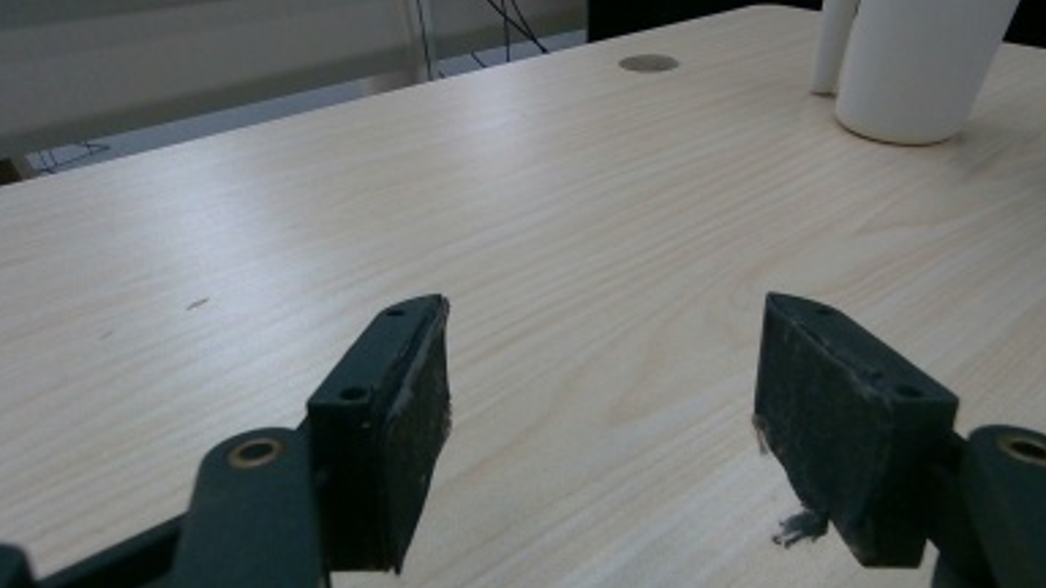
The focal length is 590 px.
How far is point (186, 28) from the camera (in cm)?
124.8
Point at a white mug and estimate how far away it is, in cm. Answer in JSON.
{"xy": [916, 44], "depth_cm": 30.0}
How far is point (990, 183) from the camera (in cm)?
29.5
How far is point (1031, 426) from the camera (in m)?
0.175
